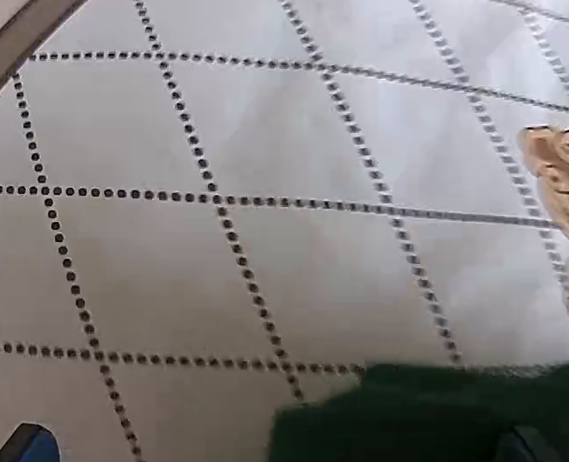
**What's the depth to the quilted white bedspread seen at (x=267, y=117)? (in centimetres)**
The camera is separated from the quilted white bedspread seen at (x=267, y=117) by 18.8 cm.

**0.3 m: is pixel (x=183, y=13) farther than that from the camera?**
No.

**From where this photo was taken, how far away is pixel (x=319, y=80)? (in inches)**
In this image, the depth of pixel (x=319, y=80) is roughly 7.6 in.

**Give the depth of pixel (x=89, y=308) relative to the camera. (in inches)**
Pixel (x=89, y=308) is at a depth of 6.5 in.

